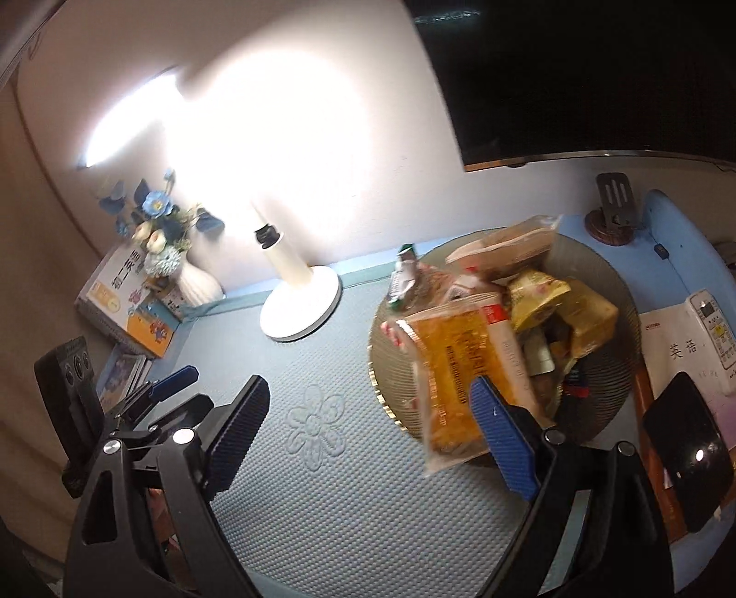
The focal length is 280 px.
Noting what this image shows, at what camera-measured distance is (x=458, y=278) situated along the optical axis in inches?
9.85

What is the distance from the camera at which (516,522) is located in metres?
0.165

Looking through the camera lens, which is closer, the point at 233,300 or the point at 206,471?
the point at 206,471

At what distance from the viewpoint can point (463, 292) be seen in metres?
0.236

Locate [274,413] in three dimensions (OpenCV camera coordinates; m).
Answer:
(-0.127, 0.149, 0.350)

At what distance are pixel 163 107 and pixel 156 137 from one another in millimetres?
67

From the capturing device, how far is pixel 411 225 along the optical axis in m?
0.456

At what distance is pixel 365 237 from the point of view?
48.9cm

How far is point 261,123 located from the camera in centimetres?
34.9

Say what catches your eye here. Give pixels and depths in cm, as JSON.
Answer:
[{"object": "orange snack packet", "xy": [460, 368], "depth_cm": 19.4}]

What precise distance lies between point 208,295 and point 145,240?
0.199 meters

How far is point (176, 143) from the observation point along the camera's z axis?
0.370m

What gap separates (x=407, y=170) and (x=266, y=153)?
22.5cm

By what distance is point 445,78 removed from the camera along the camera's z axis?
0.201 m

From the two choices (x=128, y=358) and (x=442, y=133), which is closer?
(x=442, y=133)

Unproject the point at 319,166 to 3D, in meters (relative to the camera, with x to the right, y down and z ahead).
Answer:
(-0.077, -0.213, 0.401)

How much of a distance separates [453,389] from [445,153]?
0.327 metres

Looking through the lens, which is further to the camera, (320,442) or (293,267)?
(293,267)
